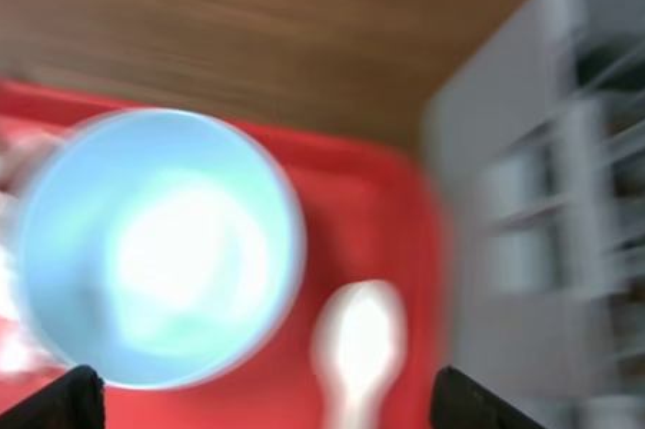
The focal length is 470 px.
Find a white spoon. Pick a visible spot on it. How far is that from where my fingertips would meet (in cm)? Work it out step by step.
Where the fingertips would meet: at (265, 389), depth ≈ 9.5 cm
White spoon: at (361, 328), depth ≈ 22.6 cm
Forward = object depth - fingertip depth = 22.6 - 9.5 = 13.1 cm
Right of the fingertips ≈ 4.7 cm
Down from the fingertips ≈ 1.9 cm
Total distance = √(forward² + right² + down²) = √(13.1² + 4.7² + 1.9²) = 14.0 cm
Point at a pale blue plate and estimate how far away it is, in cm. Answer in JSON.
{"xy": [160, 232], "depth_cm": 24.0}
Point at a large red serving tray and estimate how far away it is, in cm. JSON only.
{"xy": [233, 426], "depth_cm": 22.0}
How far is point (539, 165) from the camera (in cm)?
17.2
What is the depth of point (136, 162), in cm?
22.6
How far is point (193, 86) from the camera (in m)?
0.269
